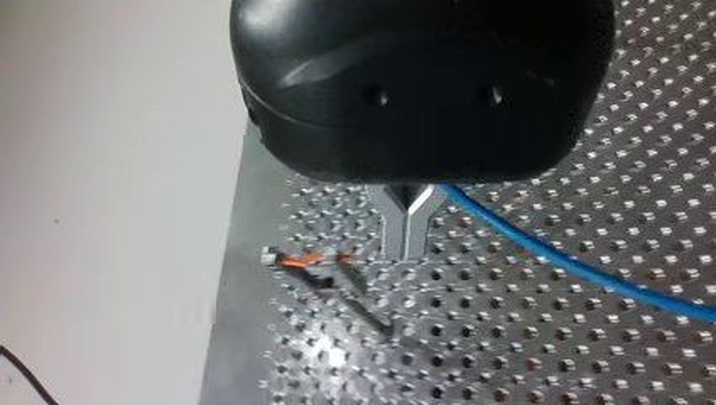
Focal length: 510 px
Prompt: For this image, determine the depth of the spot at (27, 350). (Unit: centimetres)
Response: About 45.6 centimetres

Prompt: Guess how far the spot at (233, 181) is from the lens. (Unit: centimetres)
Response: About 45.0 centimetres

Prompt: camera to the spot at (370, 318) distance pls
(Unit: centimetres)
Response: About 32.2 centimetres

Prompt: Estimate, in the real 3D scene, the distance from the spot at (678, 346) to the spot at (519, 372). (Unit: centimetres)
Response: About 9.4 centimetres

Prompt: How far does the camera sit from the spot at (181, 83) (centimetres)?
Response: About 51.8 centimetres

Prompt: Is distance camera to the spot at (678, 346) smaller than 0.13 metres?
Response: No

